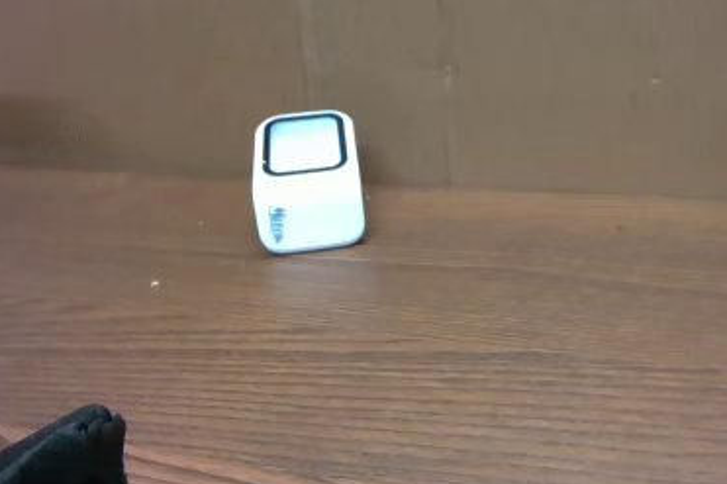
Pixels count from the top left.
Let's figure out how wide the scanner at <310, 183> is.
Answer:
92 mm.
